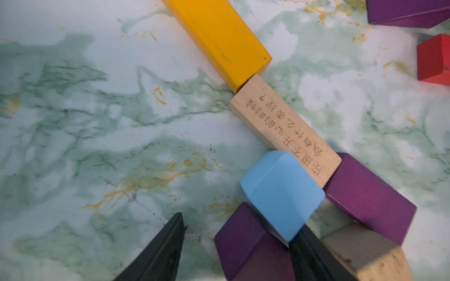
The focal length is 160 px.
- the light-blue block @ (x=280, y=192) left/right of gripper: right
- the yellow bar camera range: 96 millimeters
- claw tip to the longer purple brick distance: 89 millimeters
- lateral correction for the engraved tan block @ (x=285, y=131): right
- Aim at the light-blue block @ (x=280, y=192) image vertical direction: up
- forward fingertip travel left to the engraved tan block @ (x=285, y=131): 24 millimeters
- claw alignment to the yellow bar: 8 millimeters left, then 93 millimeters up
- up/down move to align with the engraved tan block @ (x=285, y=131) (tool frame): 44 millimeters up
